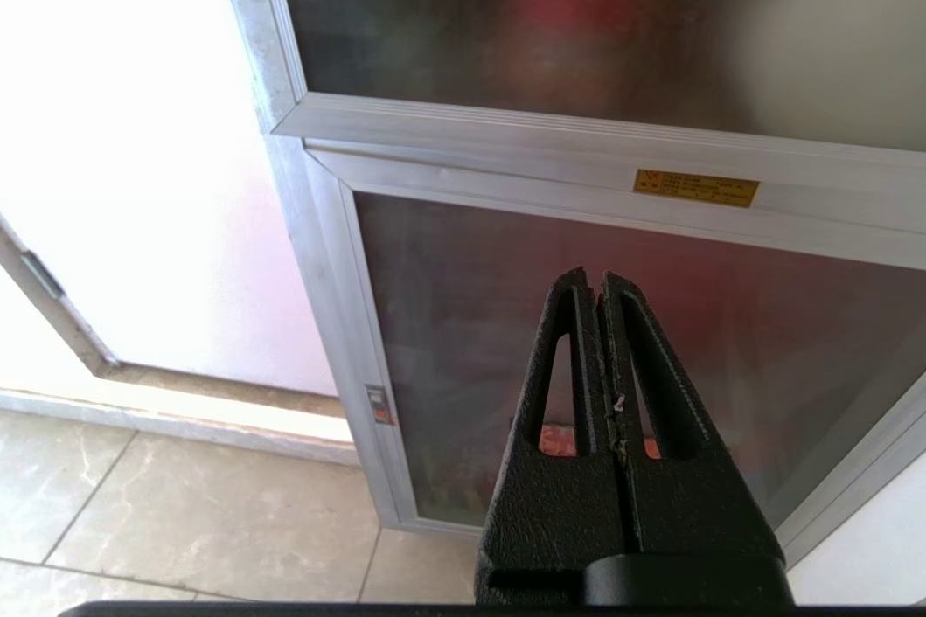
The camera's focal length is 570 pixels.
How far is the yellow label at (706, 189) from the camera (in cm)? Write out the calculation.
Physical size ≈ 8.8 cm
Edges: (634, 182), (754, 194)
Size in pixels = √((754 − 634)² + (194 − 182)²) = 121 px
Depth = focal length × physical size ÷ size in pixels = 570 × 8.8 ÷ 121 = 41.5 cm
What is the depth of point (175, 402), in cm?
115.9
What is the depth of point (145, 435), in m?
1.22
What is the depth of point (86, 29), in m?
0.64
